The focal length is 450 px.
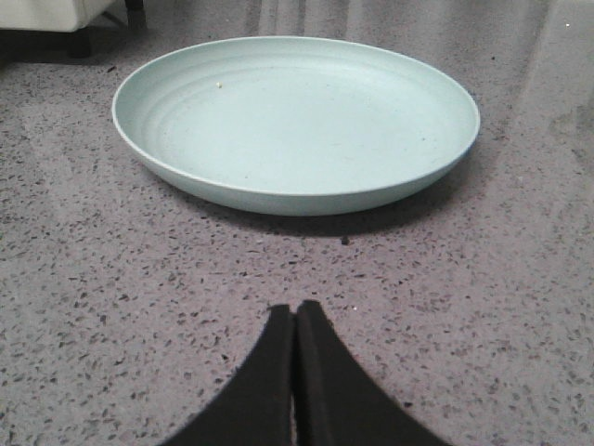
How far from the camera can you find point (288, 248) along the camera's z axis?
198mm

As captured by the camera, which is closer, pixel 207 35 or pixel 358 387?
pixel 358 387

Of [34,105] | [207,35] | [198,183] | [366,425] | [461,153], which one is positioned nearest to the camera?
[366,425]

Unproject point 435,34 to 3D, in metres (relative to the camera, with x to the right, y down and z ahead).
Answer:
(0.133, -0.176, 0.452)

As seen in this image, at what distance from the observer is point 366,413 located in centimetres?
6.8

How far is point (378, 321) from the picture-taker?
0.17 meters

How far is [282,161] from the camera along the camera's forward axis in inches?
9.78

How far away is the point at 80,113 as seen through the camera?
289 mm

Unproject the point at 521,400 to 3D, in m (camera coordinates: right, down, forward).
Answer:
(0.070, 0.060, 0.147)

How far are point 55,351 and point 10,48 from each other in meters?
0.32

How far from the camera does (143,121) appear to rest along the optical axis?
0.26 m

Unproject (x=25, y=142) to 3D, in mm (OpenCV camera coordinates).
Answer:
(-156, -40, 259)

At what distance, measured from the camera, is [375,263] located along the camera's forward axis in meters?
0.19

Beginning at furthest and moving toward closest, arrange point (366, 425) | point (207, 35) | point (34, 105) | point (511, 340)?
point (207, 35) > point (34, 105) > point (511, 340) > point (366, 425)

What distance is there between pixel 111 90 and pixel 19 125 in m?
0.07

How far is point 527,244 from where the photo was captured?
20.6 cm

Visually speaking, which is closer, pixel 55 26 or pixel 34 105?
pixel 34 105

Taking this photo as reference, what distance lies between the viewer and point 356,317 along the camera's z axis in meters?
0.17

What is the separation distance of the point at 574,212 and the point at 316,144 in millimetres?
137

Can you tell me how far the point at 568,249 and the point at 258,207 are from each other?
0.14 m

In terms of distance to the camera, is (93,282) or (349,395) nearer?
(349,395)

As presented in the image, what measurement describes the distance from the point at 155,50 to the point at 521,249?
0.32 meters
